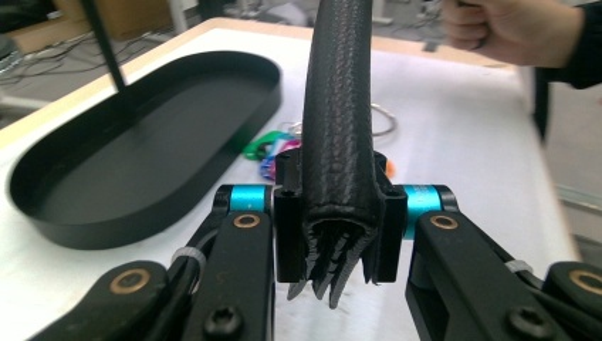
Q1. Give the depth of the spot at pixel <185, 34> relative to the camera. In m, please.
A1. 0.559

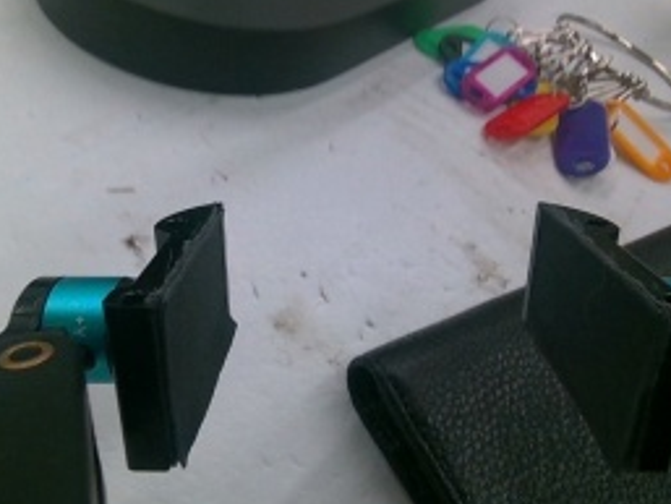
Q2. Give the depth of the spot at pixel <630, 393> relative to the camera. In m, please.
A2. 0.076

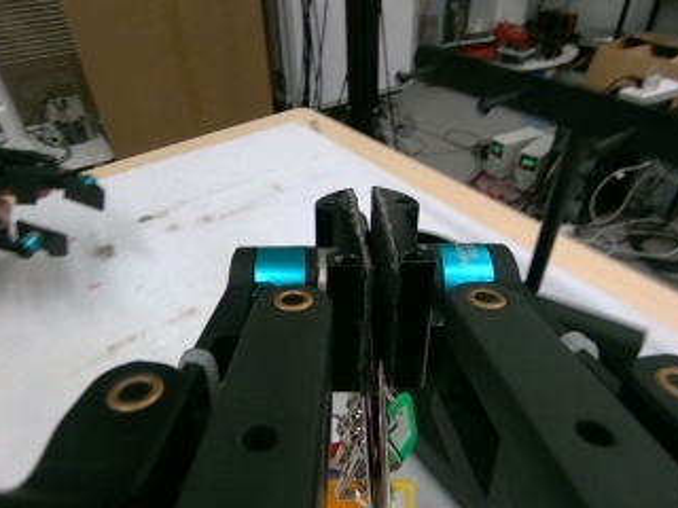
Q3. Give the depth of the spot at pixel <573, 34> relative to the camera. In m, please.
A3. 3.023

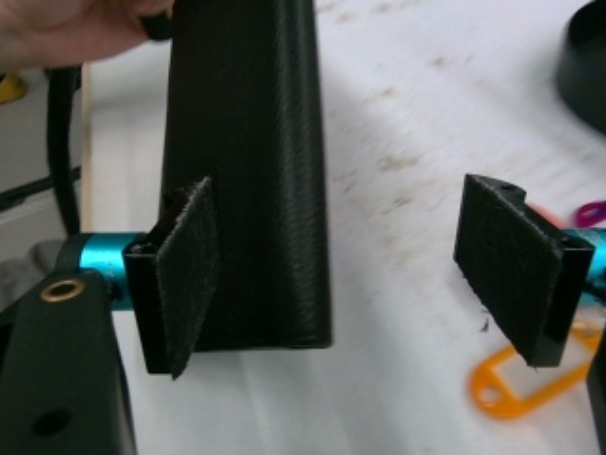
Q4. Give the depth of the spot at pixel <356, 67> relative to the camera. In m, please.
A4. 0.314

